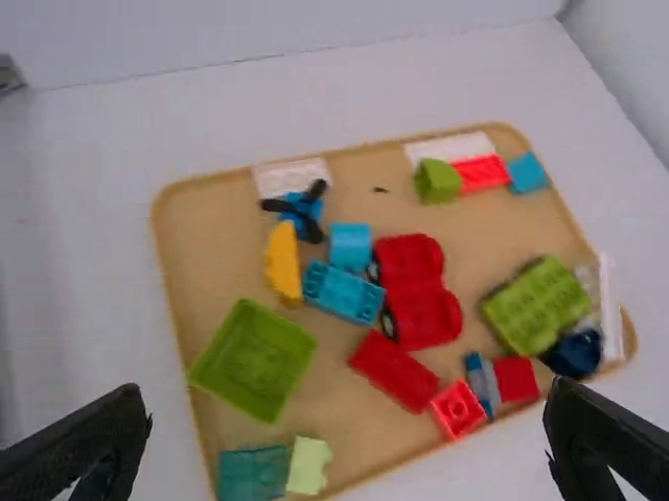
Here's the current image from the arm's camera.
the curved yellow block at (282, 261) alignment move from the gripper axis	4.6cm to the left and 6.7cm down
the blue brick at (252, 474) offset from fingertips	6.1cm to the left, 17.7cm down and 10.7cm forward
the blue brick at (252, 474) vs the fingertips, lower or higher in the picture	lower
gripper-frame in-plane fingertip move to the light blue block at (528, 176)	18.1cm to the right and 3.5cm down
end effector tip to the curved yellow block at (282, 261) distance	21.9cm
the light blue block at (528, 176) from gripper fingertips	37.1cm
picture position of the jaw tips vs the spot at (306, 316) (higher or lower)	lower
